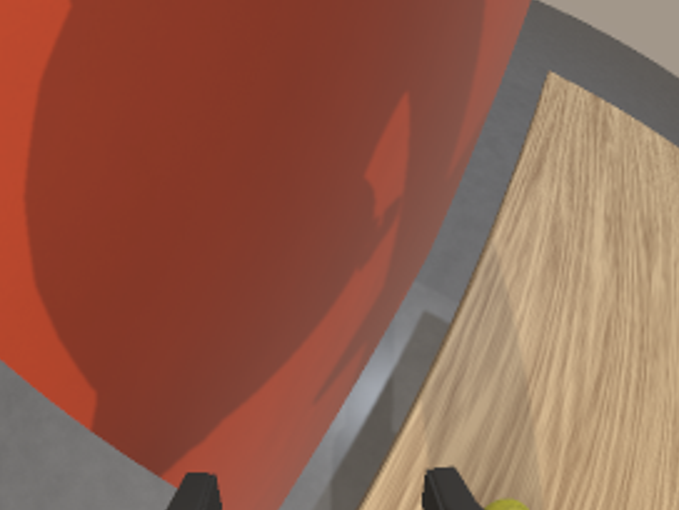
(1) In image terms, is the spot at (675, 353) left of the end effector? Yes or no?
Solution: No
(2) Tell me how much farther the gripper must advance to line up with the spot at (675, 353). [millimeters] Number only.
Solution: 211
